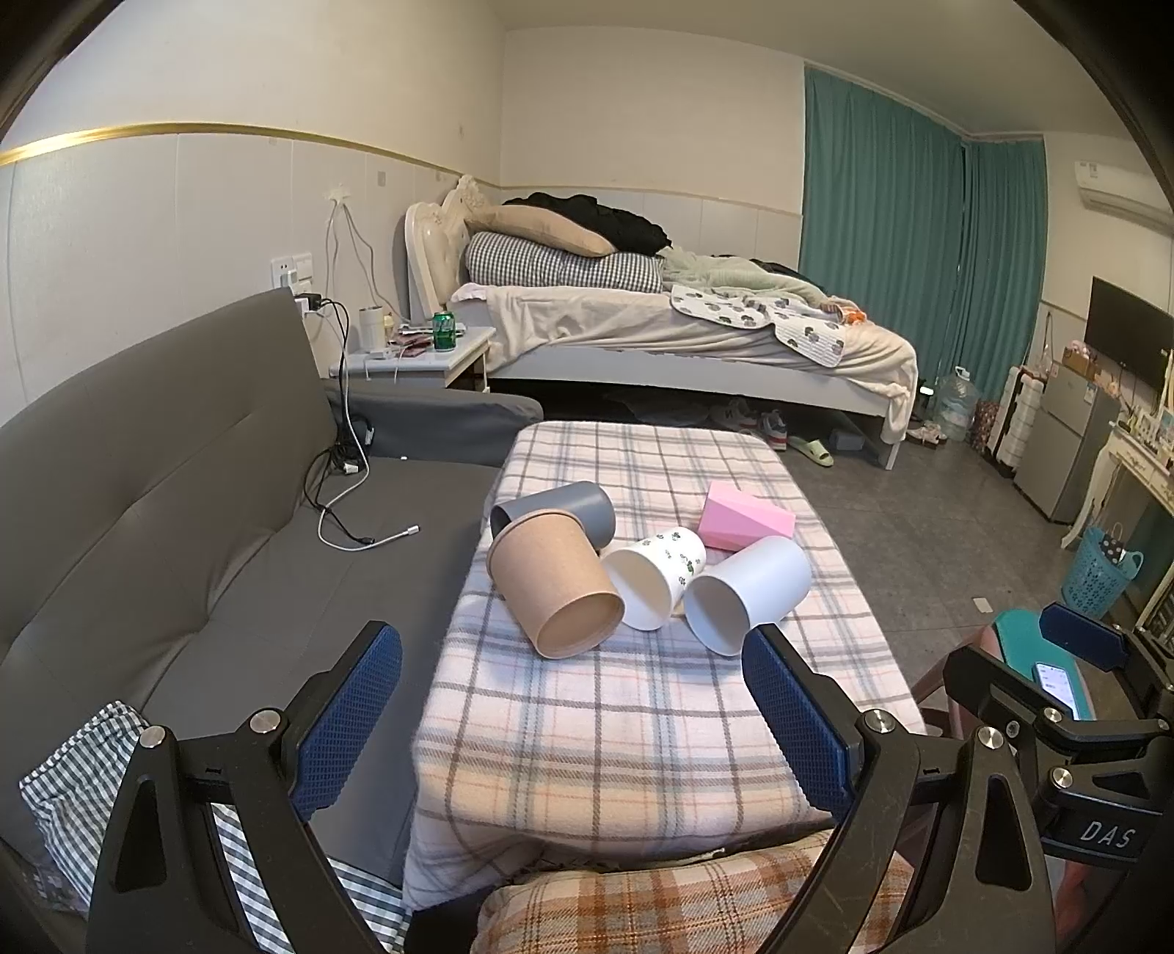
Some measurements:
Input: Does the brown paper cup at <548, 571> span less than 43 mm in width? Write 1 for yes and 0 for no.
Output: 0
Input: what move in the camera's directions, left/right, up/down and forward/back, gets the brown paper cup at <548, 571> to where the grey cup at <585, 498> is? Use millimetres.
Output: right: 29, up: 52 and forward: 98
